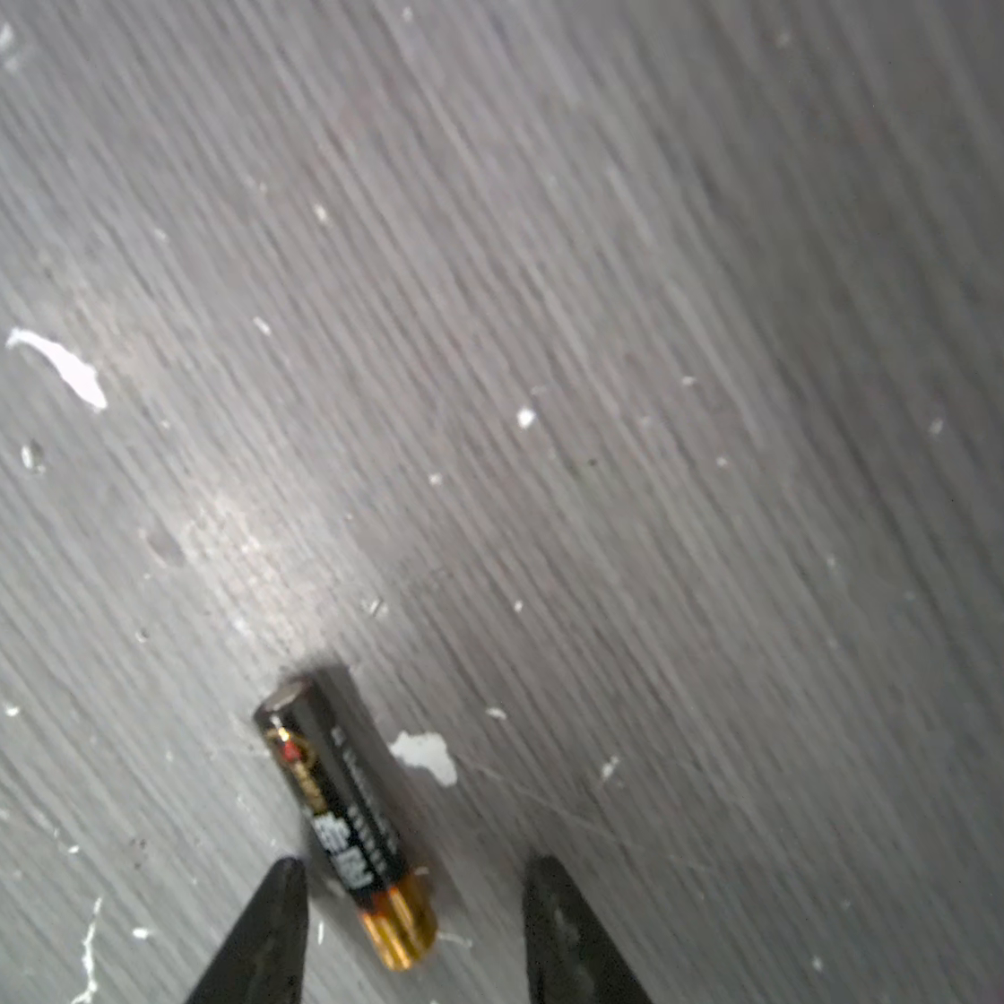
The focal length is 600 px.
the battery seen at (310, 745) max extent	5 cm
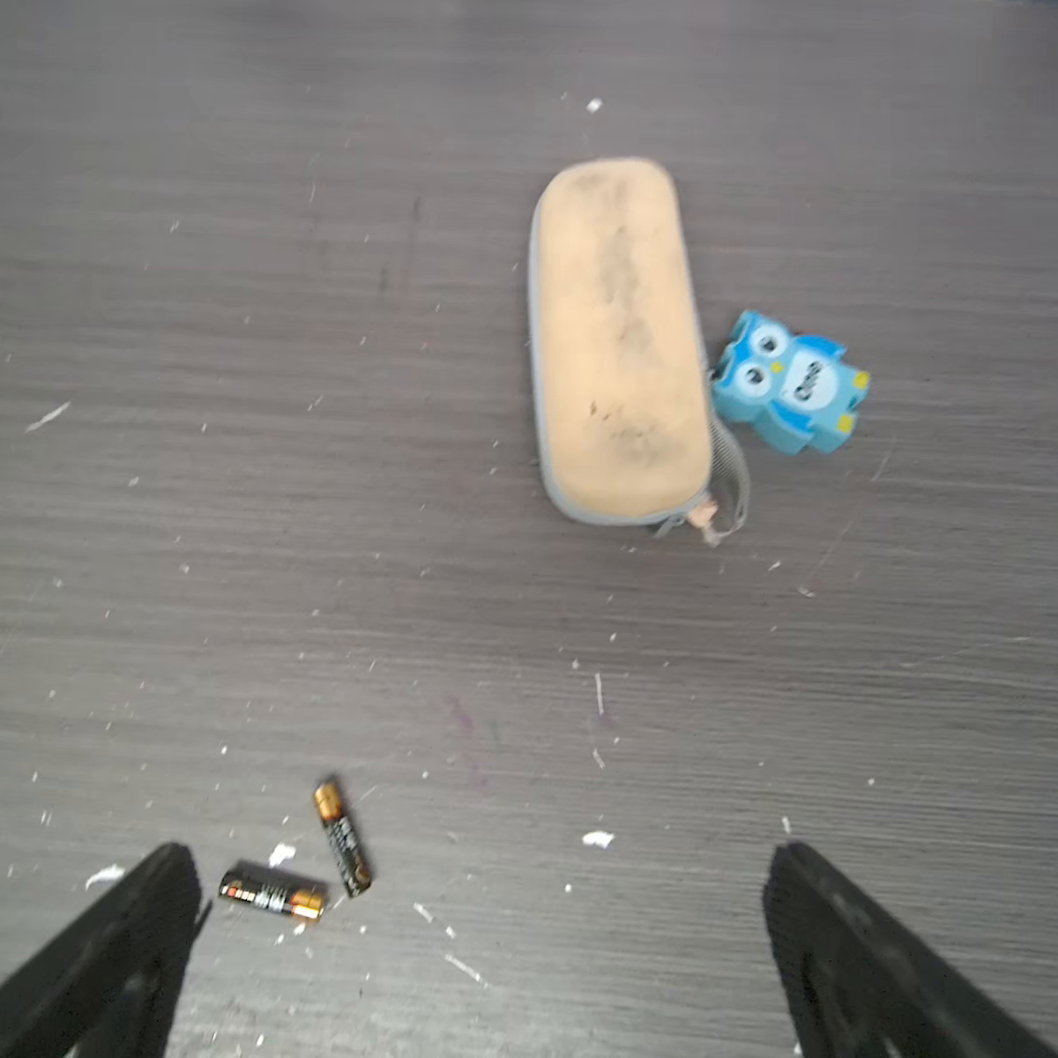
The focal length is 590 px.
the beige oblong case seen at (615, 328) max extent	18 cm
